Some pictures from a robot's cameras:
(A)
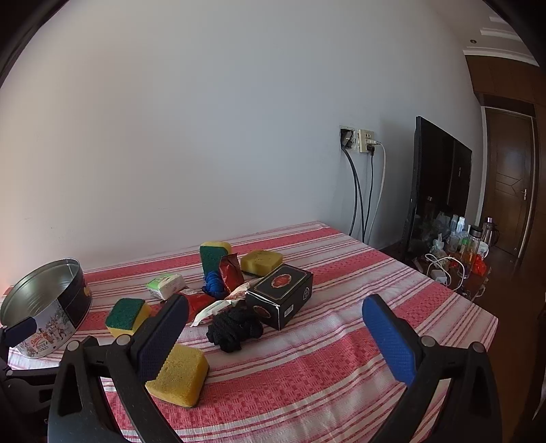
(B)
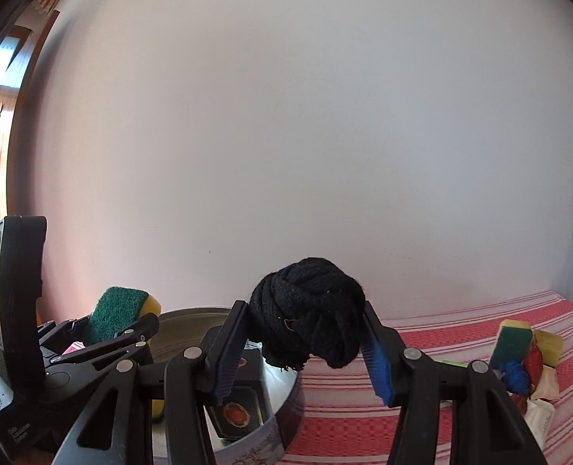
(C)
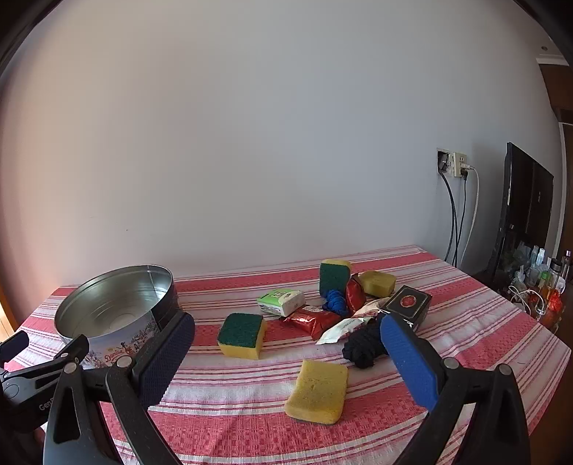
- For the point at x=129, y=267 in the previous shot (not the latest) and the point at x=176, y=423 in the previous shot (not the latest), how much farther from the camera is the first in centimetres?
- 41.5 centimetres
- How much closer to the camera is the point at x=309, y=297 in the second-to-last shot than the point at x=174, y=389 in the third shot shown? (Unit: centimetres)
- 10.9 centimetres
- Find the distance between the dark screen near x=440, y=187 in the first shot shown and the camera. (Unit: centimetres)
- 67.3 centimetres
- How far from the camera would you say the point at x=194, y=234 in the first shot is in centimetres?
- 52.1 centimetres
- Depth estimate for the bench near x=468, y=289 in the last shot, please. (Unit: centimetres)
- 36.4 centimetres
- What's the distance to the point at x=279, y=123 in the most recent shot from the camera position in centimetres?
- 47.0 centimetres
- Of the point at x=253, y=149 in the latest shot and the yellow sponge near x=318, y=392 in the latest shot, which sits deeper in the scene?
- the point at x=253, y=149 in the latest shot
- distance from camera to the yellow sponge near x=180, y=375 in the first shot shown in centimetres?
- 16.5 centimetres
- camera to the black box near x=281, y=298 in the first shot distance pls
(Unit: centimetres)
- 26.4 centimetres
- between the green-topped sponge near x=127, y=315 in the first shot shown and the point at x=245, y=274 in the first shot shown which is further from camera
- the point at x=245, y=274 in the first shot shown
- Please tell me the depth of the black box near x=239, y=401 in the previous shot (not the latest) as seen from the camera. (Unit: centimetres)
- 16.7 centimetres
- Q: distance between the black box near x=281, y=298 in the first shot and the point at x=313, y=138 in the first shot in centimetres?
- 49.0 centimetres
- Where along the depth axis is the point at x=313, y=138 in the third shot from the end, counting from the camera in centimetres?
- 57.4 centimetres
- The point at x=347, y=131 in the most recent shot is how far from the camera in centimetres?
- 50.6 centimetres
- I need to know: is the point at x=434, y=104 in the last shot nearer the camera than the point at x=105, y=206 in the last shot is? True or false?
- false
